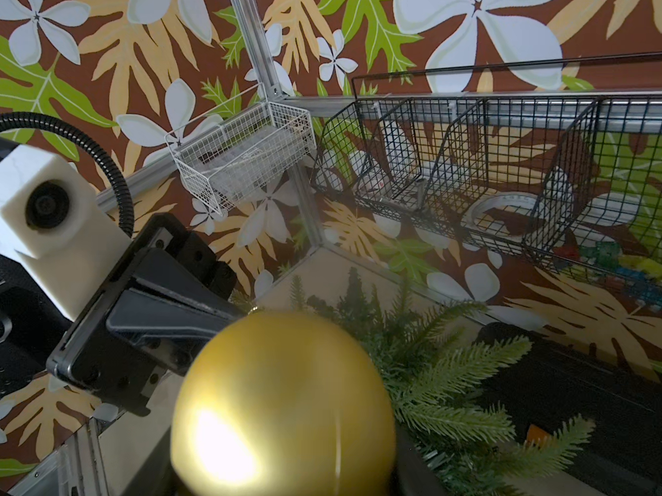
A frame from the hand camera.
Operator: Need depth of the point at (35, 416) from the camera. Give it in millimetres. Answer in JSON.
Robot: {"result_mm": 609}
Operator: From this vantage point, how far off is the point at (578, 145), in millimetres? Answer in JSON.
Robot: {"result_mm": 445}
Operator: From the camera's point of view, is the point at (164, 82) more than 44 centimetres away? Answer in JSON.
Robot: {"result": true}
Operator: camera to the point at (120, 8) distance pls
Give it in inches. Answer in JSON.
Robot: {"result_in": 21}
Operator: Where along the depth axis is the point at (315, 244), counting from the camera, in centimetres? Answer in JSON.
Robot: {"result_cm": 103}
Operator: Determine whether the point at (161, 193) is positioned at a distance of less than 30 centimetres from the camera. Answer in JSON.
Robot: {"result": false}
